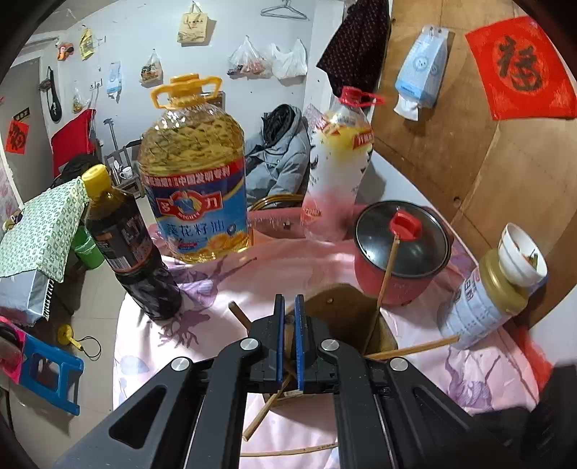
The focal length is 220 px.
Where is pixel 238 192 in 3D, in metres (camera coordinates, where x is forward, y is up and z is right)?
(0.317, 0.078, -0.076)

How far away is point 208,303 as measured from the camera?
0.35m

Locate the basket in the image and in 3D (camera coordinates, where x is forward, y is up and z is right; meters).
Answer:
(346, 307), at (0.202, -0.059, 0.054)

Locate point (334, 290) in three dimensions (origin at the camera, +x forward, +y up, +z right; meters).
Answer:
(0.179, -0.037, 0.036)

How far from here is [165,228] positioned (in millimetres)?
314

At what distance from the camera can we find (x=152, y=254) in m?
0.26

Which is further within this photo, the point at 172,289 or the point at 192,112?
the point at 172,289

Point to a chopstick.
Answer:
[267, 408]

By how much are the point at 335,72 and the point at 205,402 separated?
1.15 meters

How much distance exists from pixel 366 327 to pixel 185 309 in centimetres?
29.3

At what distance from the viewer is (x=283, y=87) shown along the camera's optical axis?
1800 millimetres

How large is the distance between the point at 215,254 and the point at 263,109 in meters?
2.12

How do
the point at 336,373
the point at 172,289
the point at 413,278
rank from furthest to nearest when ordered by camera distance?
the point at 172,289, the point at 413,278, the point at 336,373

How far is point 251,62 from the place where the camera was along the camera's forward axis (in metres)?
1.49

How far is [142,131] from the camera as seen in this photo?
5.630 feet

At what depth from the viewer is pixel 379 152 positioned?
94.5 cm

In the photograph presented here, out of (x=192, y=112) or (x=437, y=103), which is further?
(x=437, y=103)

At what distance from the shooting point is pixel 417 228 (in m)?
0.29

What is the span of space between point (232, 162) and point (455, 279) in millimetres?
506
